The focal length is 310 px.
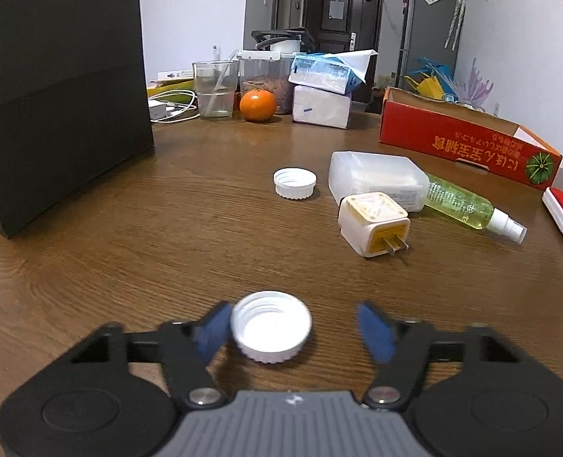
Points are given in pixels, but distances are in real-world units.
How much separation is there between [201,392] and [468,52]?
2969mm

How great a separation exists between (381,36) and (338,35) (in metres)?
0.658

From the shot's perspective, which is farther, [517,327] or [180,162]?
[180,162]

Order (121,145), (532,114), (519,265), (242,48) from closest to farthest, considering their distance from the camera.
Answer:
(519,265) < (121,145) < (532,114) < (242,48)

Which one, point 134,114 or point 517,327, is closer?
point 517,327

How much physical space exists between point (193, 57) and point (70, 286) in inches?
115.38

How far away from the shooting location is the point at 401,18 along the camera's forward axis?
11.496ft

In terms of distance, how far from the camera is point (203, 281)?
199 mm

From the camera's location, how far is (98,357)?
0.262 feet

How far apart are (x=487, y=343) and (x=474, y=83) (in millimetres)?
2596

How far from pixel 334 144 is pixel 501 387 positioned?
416 millimetres

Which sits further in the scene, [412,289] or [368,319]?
[412,289]

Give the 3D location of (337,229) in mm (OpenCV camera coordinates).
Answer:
(47, 1, 254)

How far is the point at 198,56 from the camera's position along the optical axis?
8.173 feet

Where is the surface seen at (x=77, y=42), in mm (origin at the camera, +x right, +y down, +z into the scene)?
(-228, -204, 235)

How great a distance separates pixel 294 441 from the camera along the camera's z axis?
4.7 centimetres

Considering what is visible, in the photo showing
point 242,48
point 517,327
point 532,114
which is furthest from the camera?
point 242,48

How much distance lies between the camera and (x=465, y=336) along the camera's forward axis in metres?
0.082

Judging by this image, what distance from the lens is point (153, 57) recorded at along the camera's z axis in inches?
100.51

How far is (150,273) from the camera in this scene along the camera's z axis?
0.201 m

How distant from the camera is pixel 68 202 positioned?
277 mm

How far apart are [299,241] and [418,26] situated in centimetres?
307.7

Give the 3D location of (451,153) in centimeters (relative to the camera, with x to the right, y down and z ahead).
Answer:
(26.5, -12.0, 41.9)
